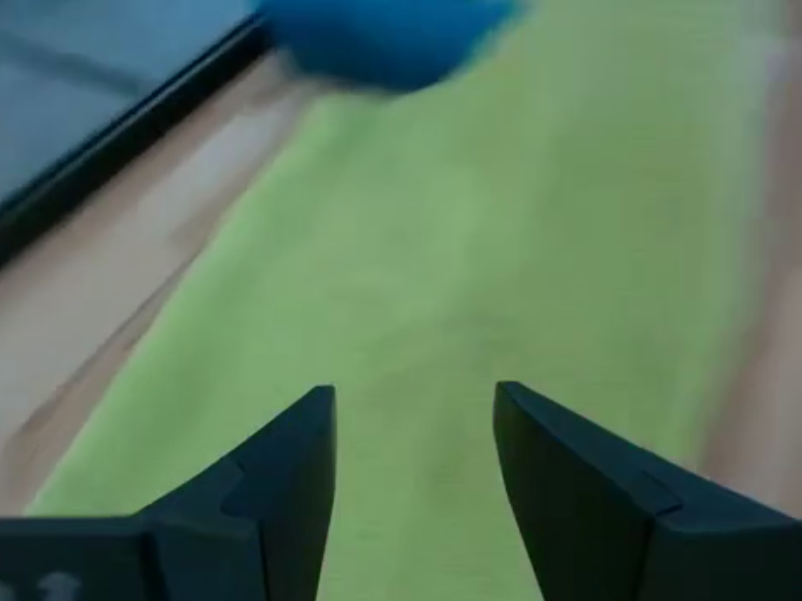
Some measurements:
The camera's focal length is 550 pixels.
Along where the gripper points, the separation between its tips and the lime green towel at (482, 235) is 17.5 centimetres.
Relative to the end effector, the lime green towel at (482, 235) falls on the right.
